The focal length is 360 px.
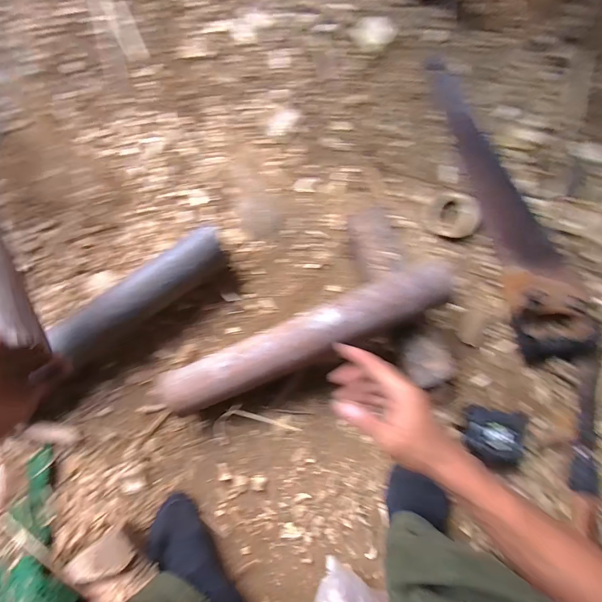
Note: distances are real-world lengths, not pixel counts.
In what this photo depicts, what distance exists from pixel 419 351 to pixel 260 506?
1.135 feet

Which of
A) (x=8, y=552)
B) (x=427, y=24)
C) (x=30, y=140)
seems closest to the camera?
(x=8, y=552)

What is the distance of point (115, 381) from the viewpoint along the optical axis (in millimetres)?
543

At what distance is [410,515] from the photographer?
18.99 inches

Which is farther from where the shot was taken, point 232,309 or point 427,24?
point 427,24

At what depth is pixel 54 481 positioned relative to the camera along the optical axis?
50.9 cm

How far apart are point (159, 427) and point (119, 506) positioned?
134 mm

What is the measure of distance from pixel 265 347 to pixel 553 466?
50.9 cm

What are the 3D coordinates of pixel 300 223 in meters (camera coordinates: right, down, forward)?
(-0.004, -0.116, 0.583)

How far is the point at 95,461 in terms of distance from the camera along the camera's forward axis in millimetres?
532

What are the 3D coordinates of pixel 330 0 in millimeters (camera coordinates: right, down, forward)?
(40, -452, 619)

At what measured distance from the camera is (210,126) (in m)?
0.599

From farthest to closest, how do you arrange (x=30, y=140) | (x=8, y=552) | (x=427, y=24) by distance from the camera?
(x=427, y=24)
(x=30, y=140)
(x=8, y=552)

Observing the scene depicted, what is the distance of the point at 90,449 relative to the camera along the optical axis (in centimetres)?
53.4

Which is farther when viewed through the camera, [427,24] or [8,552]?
[427,24]

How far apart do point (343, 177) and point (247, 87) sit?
0.666 ft

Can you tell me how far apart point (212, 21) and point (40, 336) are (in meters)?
0.549

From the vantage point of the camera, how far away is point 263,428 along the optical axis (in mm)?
544

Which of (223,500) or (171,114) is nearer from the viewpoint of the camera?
(223,500)

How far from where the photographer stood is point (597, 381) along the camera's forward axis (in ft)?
1.943

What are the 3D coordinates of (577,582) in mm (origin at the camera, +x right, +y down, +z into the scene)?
(233, 240, 290)

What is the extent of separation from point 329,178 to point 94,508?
0.639m

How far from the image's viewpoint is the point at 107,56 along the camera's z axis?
1.917 feet
